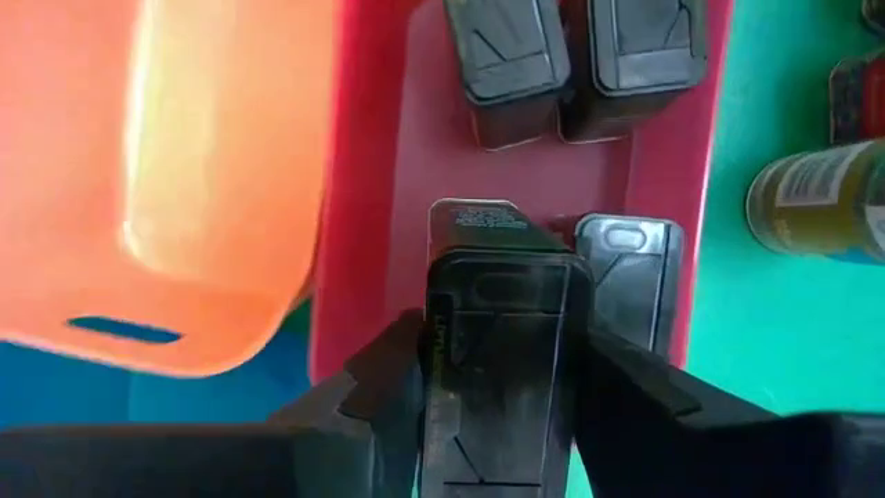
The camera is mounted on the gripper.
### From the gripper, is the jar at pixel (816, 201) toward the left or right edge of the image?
Right.

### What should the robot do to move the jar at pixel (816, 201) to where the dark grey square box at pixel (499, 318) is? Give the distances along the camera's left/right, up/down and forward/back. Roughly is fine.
Left by 122 millimetres; down by 30 millimetres; back by 76 millimetres.

